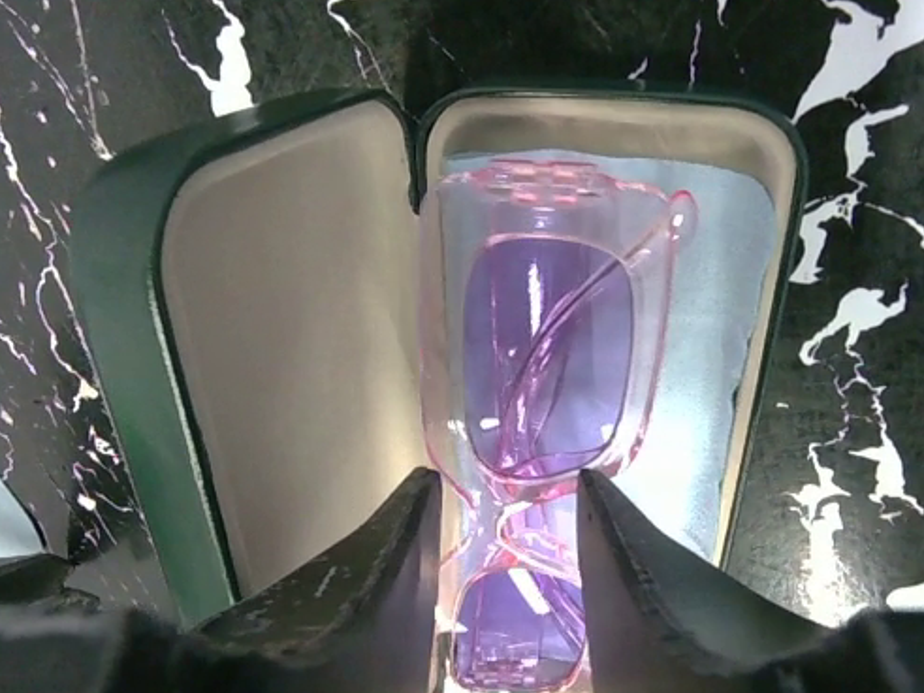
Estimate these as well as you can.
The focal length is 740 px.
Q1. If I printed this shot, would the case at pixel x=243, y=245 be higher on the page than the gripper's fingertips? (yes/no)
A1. Yes.

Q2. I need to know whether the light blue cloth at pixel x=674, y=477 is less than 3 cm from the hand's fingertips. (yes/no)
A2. no

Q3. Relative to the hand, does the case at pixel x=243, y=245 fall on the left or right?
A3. Left, as far as I can tell.

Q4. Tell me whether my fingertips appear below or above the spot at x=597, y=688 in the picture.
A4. The fingertips appear above the spot at x=597, y=688 in the picture.

